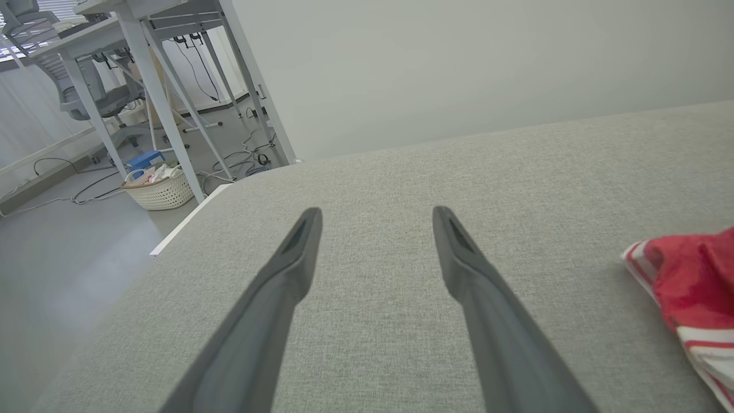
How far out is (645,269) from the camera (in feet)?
0.549

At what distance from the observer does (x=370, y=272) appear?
0.244 metres

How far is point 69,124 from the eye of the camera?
244.4 centimetres

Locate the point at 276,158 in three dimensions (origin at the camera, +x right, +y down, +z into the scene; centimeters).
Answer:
(-49.2, -21.5, 153.6)

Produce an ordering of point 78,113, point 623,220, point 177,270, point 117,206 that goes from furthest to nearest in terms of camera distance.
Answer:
point 78,113, point 117,206, point 177,270, point 623,220

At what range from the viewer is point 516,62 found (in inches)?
21.57

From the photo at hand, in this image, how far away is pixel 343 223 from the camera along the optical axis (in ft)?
1.008

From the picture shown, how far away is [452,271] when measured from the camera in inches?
3.30

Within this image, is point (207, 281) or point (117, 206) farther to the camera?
point (117, 206)

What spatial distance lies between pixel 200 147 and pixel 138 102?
0.835 m

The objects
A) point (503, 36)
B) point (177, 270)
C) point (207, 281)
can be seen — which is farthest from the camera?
point (503, 36)

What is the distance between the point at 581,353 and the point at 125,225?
190.4 centimetres

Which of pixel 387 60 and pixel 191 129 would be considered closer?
pixel 387 60

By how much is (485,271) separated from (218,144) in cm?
232.8

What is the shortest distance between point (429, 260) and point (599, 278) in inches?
4.73

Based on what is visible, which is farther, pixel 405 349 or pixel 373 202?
pixel 373 202

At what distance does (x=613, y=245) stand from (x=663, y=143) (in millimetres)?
190

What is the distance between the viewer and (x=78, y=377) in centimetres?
23.3

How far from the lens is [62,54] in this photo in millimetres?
1180

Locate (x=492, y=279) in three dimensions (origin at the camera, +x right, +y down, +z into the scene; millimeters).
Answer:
(33, 21, 73)

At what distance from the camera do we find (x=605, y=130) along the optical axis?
353mm

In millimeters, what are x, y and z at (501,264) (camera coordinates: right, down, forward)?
(106, 53, 219)

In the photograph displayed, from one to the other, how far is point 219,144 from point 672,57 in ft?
7.386
